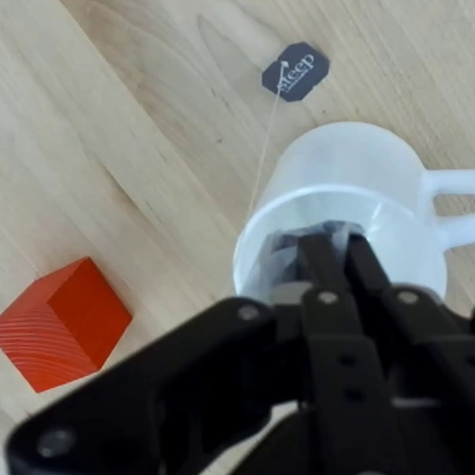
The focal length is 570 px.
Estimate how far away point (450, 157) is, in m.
0.275
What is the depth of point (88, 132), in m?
0.316
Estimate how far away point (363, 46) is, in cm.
26.3
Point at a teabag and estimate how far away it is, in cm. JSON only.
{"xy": [272, 255], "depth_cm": 20.0}
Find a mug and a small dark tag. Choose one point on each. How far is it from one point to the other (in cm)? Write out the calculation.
Mug: at (352, 177), depth ≈ 20.4 cm
Small dark tag: at (289, 81), depth ≈ 27.8 cm
Offset in the image plane ≈ 5.3 cm
Depth offset = 27.8 - 20.4 = 7.4 cm
Distance = √(offset in the image plane² + depth offset²) = √(5.3² + 7.4²) = 9.1 cm
